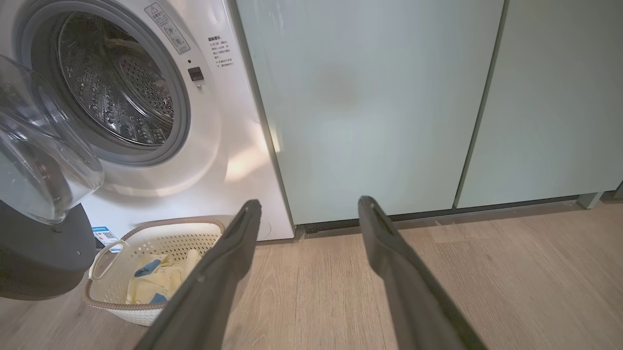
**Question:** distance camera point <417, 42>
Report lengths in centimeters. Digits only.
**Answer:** 39.0

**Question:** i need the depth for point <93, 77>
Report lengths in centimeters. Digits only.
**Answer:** 52.7

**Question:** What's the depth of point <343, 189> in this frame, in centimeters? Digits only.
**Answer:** 57.1

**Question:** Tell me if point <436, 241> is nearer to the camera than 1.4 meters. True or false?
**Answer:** True

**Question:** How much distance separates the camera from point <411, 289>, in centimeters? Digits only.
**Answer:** 6.6

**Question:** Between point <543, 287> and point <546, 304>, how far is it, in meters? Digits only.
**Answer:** 0.044

